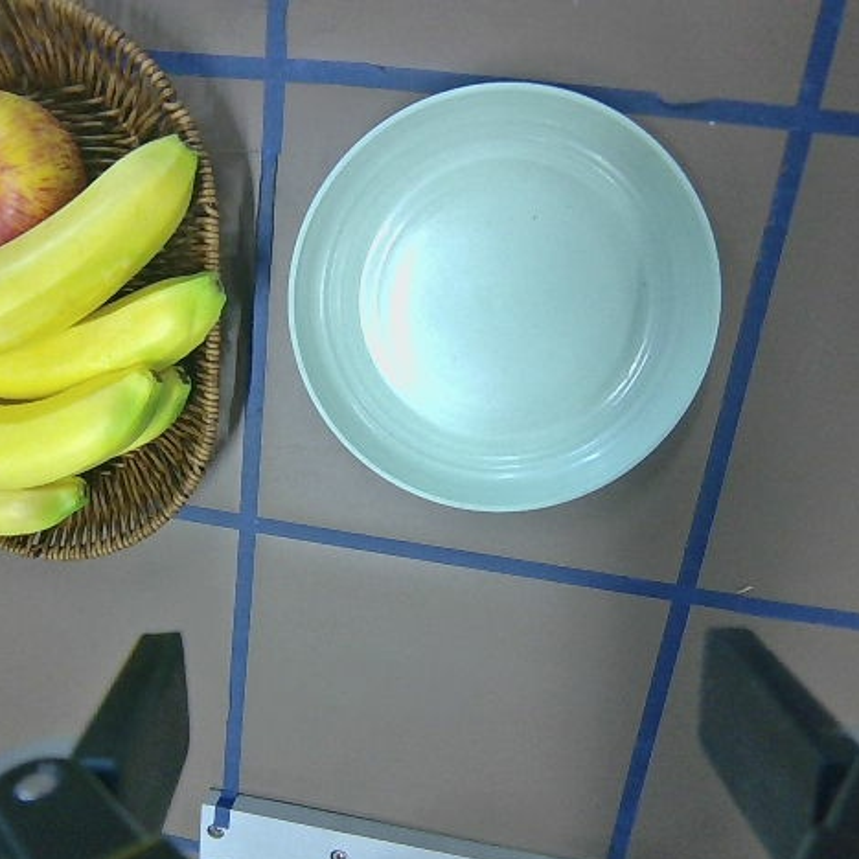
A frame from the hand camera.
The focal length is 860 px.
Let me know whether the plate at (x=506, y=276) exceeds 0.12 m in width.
yes
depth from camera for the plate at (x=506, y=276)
0.407 m
